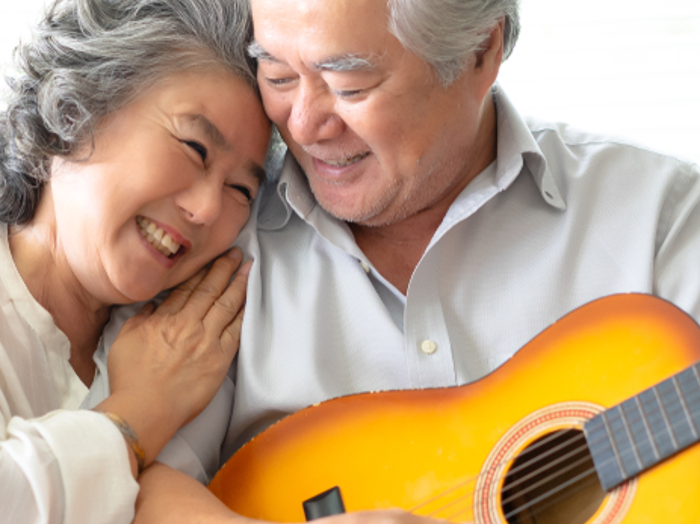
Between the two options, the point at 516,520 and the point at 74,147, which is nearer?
the point at 516,520

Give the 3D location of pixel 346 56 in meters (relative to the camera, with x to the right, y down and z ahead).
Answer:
(0.00, -0.25, 1.36)

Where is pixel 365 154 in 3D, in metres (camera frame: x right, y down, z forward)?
(0.02, -0.14, 1.43)

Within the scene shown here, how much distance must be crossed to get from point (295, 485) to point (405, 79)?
520 mm

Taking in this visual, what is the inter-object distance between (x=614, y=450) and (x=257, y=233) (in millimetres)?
654

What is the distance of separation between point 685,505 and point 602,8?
2.07 meters

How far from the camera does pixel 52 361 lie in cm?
136

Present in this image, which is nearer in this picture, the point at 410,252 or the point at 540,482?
the point at 540,482

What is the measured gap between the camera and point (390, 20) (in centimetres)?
137

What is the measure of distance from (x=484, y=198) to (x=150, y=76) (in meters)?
0.45

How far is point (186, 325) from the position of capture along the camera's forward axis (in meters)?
1.39

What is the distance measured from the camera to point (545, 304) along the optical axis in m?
1.42

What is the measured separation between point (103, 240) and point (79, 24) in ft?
0.95

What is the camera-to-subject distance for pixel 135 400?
1271 mm

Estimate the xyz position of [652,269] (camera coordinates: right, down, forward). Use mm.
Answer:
(379, 11, 1405)

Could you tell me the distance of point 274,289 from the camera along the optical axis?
1.47 meters

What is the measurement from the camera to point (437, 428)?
120cm

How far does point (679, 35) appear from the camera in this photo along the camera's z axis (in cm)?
284

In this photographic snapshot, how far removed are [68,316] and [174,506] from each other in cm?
33

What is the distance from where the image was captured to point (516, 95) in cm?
288

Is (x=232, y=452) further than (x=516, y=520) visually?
Yes
